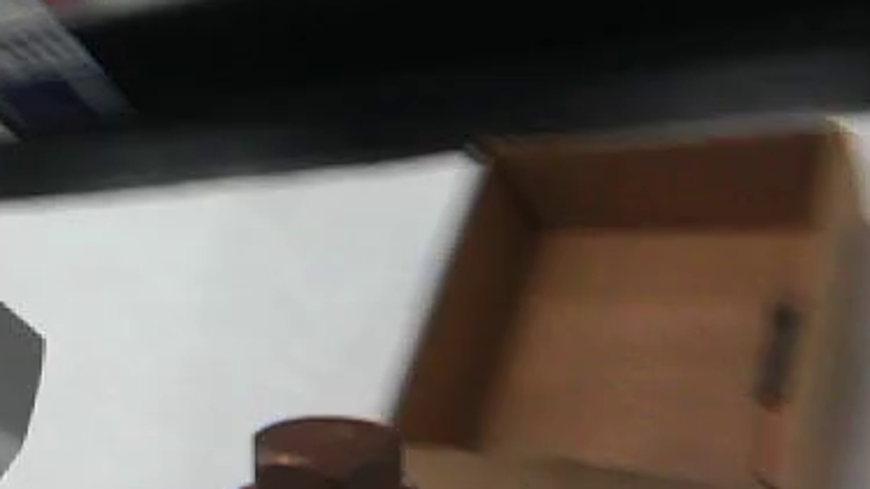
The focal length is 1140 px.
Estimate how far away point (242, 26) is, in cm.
73.3
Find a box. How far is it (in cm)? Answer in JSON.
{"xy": [622, 378], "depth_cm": 45.9}
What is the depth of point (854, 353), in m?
0.418
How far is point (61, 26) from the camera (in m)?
0.810
